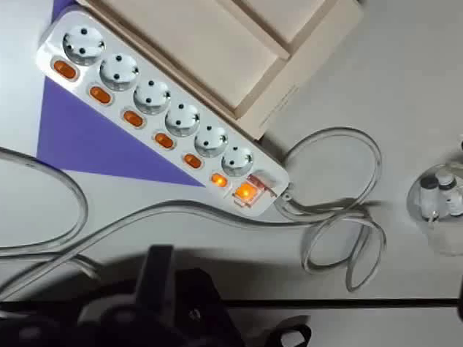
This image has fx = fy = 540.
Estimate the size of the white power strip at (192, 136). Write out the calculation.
Real size ≈ 31.4 cm
Edges: (48, 30), (275, 198)
Size in the image = sqrt((275 - 48)^2 + (198 - 30)^2) = 282 px
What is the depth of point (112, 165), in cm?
62.8
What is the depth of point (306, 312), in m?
0.826
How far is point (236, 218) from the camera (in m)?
0.705
